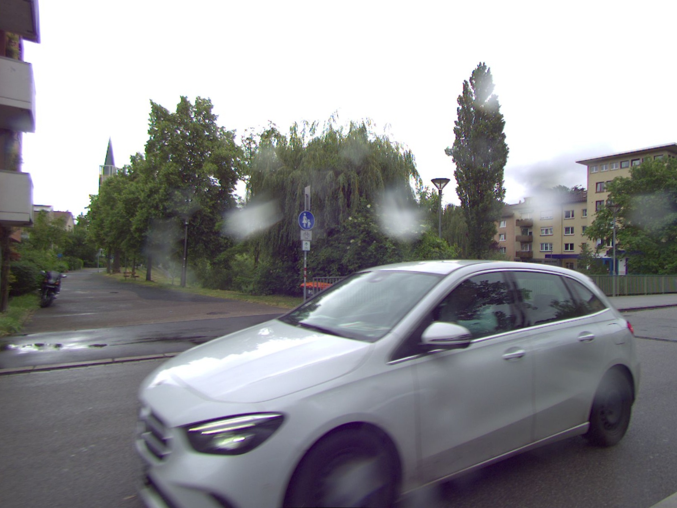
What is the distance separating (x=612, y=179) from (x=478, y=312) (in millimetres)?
62143

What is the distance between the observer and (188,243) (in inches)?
1214

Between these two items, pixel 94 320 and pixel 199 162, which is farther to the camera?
pixel 199 162

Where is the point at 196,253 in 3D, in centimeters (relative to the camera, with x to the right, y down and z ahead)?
(-1040, -4, 3034)

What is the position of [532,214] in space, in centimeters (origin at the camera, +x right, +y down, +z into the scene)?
(3646, -710, 7915)

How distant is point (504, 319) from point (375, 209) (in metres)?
13.0

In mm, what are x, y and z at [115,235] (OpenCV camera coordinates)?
(-20579, -1655, 38024)

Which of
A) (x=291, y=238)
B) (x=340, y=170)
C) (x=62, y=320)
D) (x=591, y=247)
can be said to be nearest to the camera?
(x=62, y=320)

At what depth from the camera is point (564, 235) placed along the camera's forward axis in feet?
242

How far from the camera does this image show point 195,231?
33.8 meters

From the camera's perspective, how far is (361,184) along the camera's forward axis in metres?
16.5

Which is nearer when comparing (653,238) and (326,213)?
(326,213)

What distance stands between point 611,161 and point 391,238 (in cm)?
6732

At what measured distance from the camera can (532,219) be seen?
79.1 meters

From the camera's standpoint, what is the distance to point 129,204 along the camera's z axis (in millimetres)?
28879

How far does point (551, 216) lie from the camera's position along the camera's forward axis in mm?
75926

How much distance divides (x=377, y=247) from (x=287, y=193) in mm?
4886

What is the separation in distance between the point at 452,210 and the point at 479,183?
19.6 feet

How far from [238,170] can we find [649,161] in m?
50.5

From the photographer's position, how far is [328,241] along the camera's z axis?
16975 millimetres

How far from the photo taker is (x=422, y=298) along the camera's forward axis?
14.9ft

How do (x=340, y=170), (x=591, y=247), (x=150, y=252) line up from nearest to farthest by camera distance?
(x=340, y=170), (x=150, y=252), (x=591, y=247)

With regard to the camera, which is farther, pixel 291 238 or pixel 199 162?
pixel 199 162
